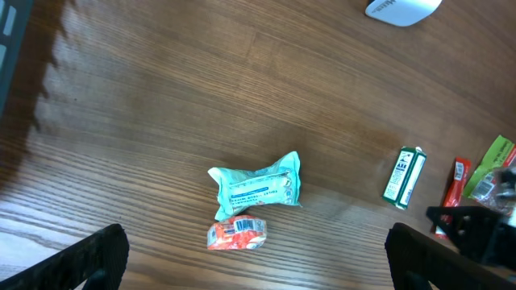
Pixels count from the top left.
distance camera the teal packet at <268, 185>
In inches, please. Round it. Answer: Roughly 13 in from the viewpoint.
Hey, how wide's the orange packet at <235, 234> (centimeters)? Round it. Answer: About 4 cm.
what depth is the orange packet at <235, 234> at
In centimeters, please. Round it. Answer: That's 33 cm.
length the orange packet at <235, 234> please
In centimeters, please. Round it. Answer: I'd guess 7 cm.
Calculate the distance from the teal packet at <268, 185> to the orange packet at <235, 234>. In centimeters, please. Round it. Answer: About 7 cm, straight-line.
